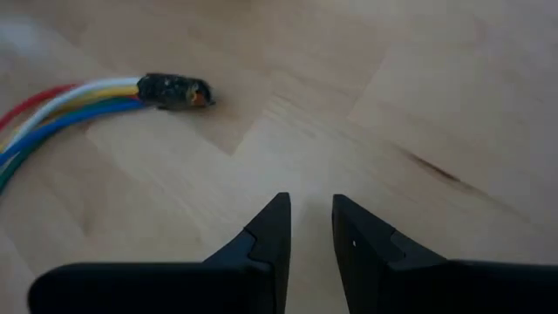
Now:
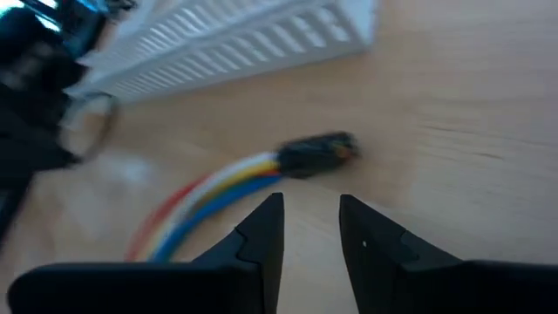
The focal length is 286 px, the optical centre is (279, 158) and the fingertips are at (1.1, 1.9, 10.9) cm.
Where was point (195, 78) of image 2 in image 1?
out of view
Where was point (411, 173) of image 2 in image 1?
[251, 129]
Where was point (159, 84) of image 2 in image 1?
out of view
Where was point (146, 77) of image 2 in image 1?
out of view
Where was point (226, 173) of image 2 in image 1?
[91, 85]
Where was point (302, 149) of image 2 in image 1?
[162, 85]
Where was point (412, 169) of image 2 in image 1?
[253, 127]
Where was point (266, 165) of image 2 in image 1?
[130, 89]
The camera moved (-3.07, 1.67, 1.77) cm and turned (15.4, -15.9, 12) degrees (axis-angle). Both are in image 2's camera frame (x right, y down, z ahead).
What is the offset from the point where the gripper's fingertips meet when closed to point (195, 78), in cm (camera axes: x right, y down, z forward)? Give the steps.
Match in image 1: out of view, so can't triangulate
Depth ≈ 25.0 cm
Right of the camera = (x - centre x) · depth / focal length = (195 - 279) · 25.0 / 286 = -7.3 cm
Down from the camera = (y - centre y) · depth / focal length = (78 - 158) · 25.0 / 286 = -7.0 cm
From the fingertips = (right, down, depth) - fingertips = (-7.3, -7.0, 25.0) - (1.1, 1.9, 10.9) = (-8.4, -8.9, 14.1) cm
Between the fingers? no
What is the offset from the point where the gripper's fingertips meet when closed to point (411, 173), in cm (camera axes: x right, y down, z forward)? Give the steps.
Match in image 1: (251, 129)
Lens distortion: small
Corrected for the turn = (251, 129) rotated by (-15.4, 15.9, -12) degrees = (334, 205)
Disparity in x = 334 - 411 = -77 px
Pixels from centre = 334 - 279 = 55 px
Depth = (focal length · move right - pixels from centre · move ahead) / disparity = (286 · (-3.07) - 55 · 1.77) / (-77) = (-878.02 - 97.35) / (-77) = -975.37 / (-77) = 12.7 cm
Right of the camera = (x - centre x) · depth / focal length = (411 - 279) · 12.7 / 286 = 5.9 cm
Down from the camera = (y - centre y) · depth / focal length = (173 - 158) · 12.7 / 286 = 0.7 cm
From the fingertips = (right, down, depth) - fingertips = (5.9, 0.7, 12.7) - (1.1, 1.9, 10.9) = (4.8, -1.2, 1.8) cm
Between the fingers? no
